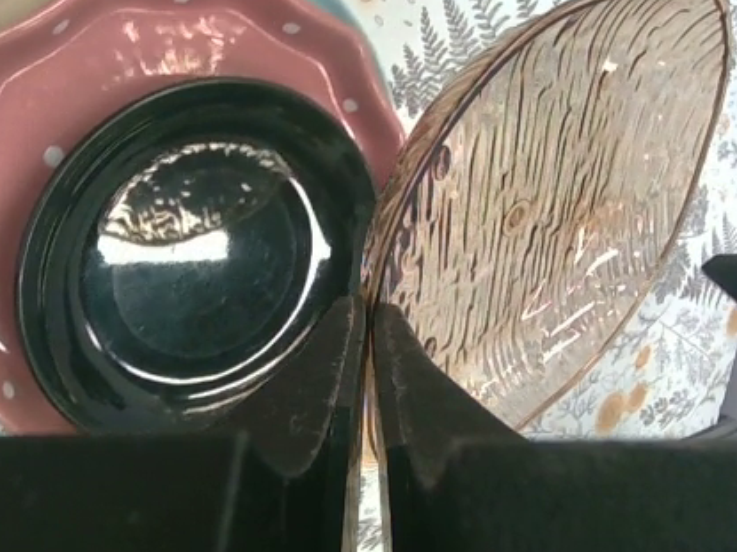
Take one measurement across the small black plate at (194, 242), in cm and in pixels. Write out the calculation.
Real span ≈ 14.1 cm
Edge pixels: (43, 388), (324, 111)
Span in the image = √((324 - 43)² + (388 - 111)²) = 395 px
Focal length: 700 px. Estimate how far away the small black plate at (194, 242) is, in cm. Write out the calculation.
Depth = focal length · real span / span in the image = 700 · 14.1 / 395 = 25.0 cm
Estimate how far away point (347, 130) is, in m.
0.284
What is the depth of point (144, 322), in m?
0.258
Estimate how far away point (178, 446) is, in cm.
3.7
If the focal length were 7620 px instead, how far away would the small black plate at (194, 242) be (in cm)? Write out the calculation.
Depth = focal length · real span / span in the image = 7620 · 14.1 / 395 = 272.0 cm
